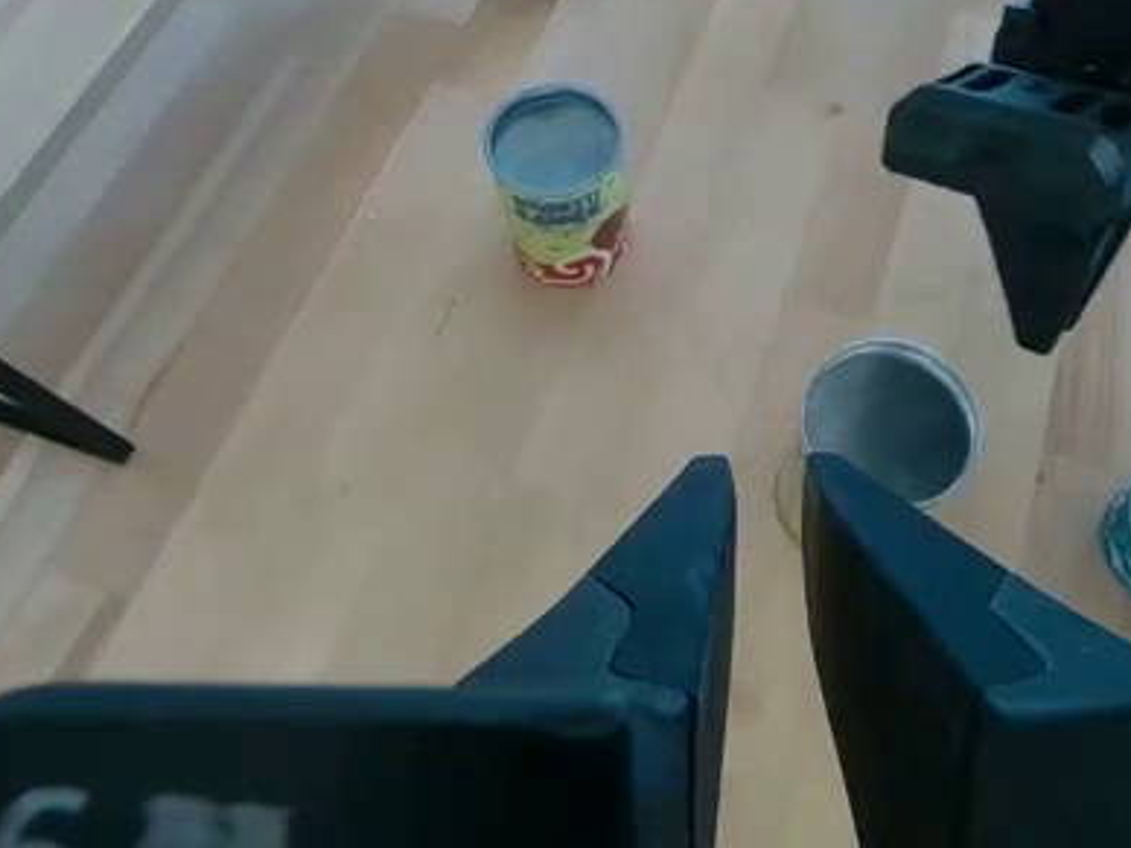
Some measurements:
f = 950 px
Teleop here, how wide is the yellow-green can at (555, 129) so I can set the jaws? I need it in mm. Roughly is fine. Answer in JSON.
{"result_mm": 57}
The yellow-green can at (555, 129) length? I need it in mm. Roughly is fine. Answer in JSON.
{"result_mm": 102}
Find the distance between the yellow-green can at (555, 129) and the camera. I need it in mm. Roughly is fine. Answer in JSON.
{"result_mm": 443}
